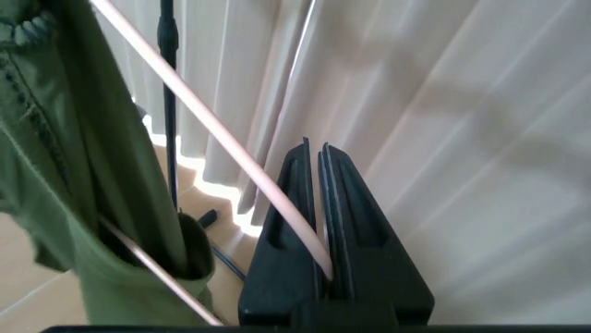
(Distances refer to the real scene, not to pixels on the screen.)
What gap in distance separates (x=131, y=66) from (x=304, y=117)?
72.0cm

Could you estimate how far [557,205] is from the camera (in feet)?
1.784

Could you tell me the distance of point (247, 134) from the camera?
903 mm

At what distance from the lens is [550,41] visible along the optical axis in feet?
1.410

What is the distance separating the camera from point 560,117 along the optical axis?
0.471 metres

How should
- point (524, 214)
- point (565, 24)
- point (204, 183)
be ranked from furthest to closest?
point (204, 183) > point (524, 214) > point (565, 24)

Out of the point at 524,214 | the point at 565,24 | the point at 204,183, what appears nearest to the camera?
the point at 565,24

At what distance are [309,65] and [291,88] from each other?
7.7 cm

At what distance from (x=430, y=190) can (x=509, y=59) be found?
306mm

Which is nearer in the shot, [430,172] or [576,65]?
[576,65]

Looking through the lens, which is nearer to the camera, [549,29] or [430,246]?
[549,29]

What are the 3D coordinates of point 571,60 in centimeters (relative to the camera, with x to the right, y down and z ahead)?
(39.9, -15.5, 43.0)

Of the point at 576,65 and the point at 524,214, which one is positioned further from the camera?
the point at 524,214

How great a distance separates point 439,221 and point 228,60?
2.164 feet

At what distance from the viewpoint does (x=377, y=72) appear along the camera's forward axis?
0.588m

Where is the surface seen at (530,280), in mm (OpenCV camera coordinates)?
(519, 249, 656)

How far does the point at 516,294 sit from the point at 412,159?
411 millimetres

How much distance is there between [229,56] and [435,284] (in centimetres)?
83.4

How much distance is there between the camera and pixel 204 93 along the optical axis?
917mm

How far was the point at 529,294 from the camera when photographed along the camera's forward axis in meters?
0.674

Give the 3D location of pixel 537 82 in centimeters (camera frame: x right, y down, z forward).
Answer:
(37.9, -13.3, 46.4)

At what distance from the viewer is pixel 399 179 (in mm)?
702

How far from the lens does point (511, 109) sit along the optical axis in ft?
1.651
